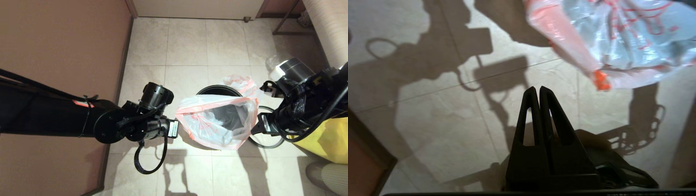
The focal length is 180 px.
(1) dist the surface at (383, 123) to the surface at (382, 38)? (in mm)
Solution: 236
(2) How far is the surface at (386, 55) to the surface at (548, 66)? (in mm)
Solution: 398
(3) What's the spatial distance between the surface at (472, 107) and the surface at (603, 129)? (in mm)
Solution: 486
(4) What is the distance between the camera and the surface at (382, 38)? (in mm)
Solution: 386
